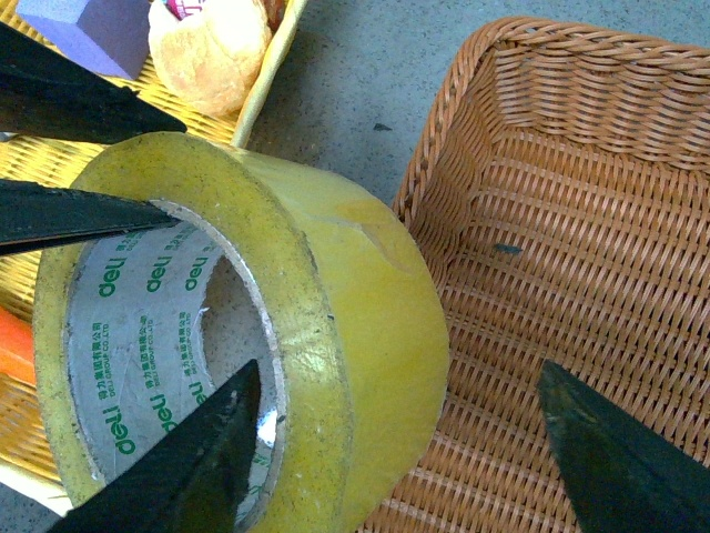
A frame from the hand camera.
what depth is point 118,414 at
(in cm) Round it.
13 centimeters or so.
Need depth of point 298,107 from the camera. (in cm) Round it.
That's 34 centimeters.
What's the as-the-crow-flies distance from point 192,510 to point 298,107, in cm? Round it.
Around 32 centimeters.
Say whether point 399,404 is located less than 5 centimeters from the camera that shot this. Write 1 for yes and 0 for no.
0
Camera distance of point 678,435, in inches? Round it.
Around 9 inches.
